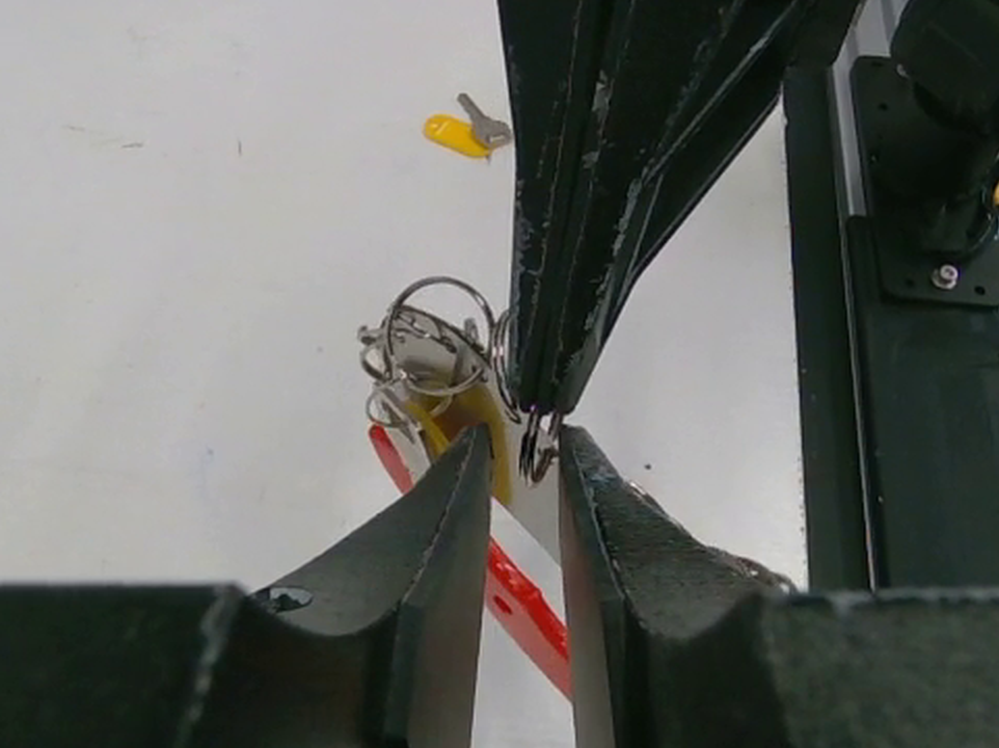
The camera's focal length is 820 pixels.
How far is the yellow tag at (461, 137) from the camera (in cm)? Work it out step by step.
Real span ≈ 4.4 cm
Endpoints: (427, 122), (486, 148)
Apparent span = √((486 − 427)² + (148 − 122)²) = 64 px
Distance from the camera = focal length × real span ÷ apparent span = 820 × 4.4 ÷ 64 = 56.4 cm
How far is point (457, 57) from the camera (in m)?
0.559
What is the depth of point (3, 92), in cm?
53.4
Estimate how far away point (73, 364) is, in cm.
43.5
